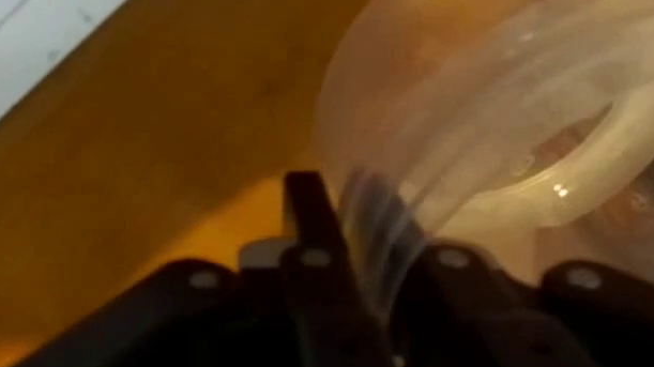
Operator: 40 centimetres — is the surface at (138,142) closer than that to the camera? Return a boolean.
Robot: True
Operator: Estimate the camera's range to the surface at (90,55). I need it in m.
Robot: About 0.156 metres
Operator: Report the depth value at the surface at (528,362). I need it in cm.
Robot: About 10.0 centimetres
